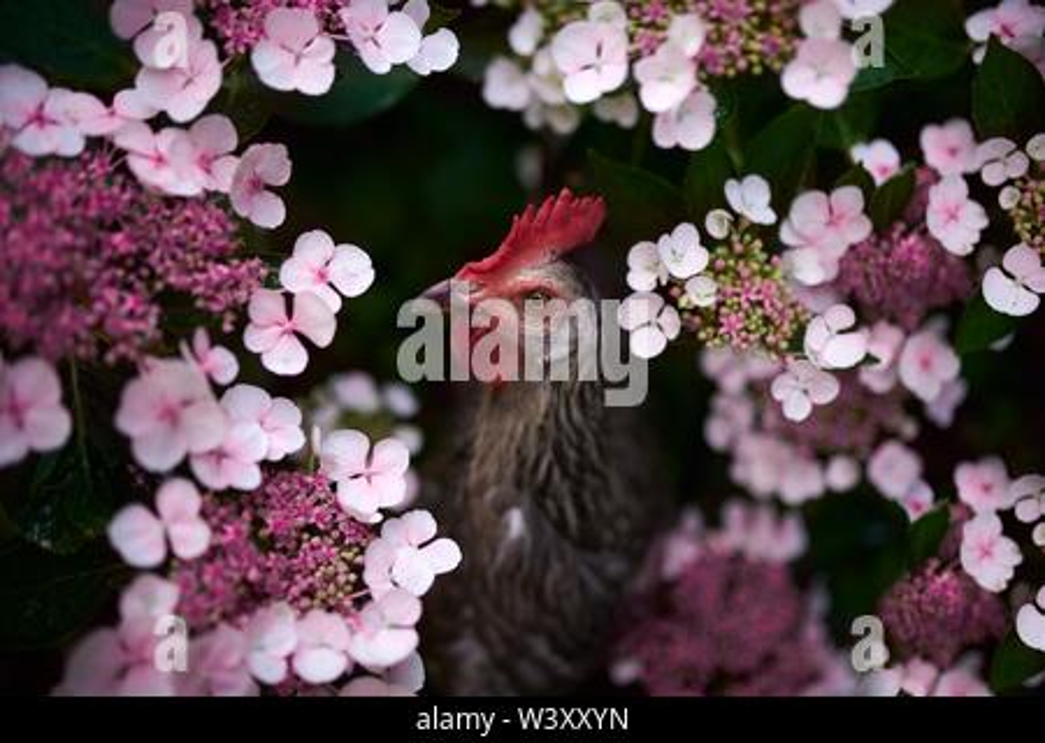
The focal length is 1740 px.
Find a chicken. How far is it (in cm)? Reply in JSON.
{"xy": [535, 493], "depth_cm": 66.0}
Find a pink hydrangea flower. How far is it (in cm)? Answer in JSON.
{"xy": [168, 414], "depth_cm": 49.9}
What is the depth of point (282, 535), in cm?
53.0
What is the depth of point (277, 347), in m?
0.54
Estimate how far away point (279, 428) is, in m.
0.53
